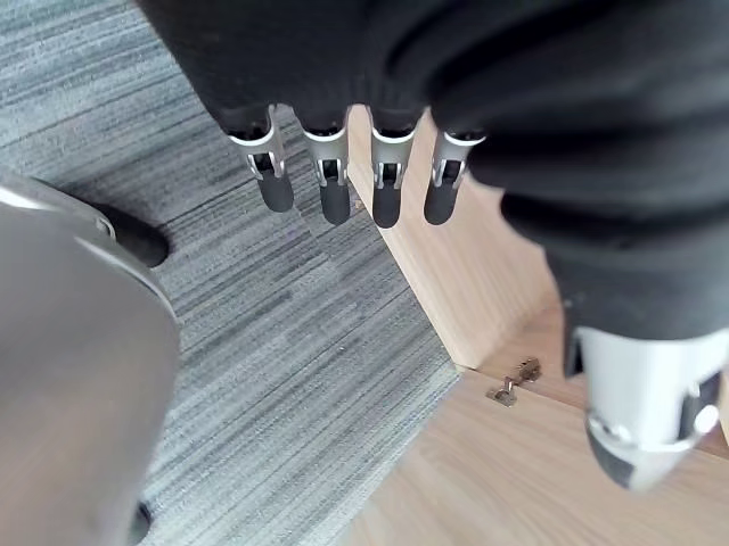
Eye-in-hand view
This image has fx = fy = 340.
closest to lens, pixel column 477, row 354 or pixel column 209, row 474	pixel column 209, row 474
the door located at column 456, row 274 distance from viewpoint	66.0 cm
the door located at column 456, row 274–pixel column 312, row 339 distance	29.5 cm
